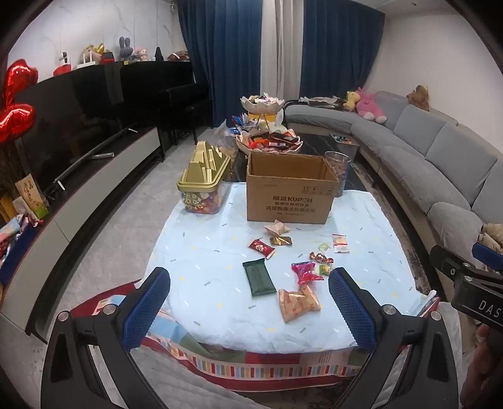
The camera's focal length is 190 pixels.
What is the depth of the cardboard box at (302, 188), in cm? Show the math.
Physical size ~ 22.7 cm
Endpoints: (246, 186), (335, 190)
Apparent size = sqrt((335 - 246)**2 + (190 - 186)**2) = 89 px
Depth = focal length * physical size / apparent size = 190 * 22.7 / 89 = 48.5 cm
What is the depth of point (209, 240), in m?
0.50
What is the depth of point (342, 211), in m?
0.59
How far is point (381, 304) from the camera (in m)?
0.34
